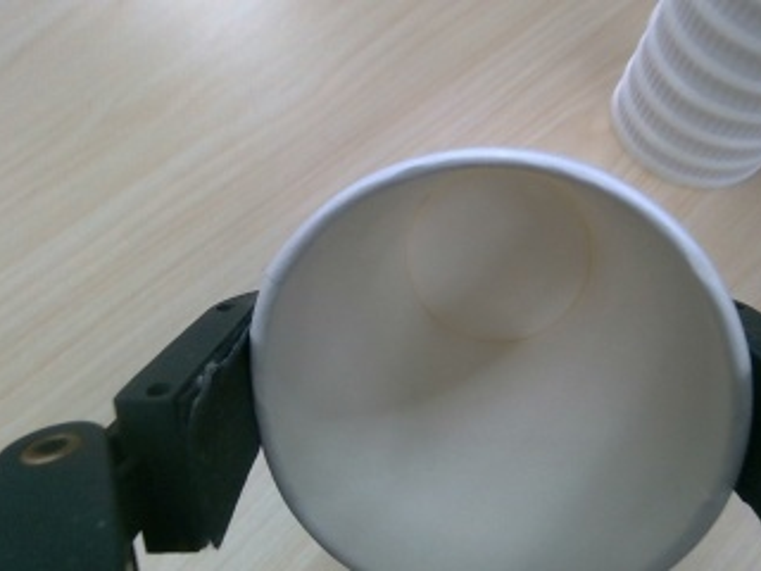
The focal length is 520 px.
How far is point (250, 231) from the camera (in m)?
0.23
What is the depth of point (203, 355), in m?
0.07
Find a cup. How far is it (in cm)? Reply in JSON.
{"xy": [502, 386], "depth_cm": 12.0}
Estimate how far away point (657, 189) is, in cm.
24.2
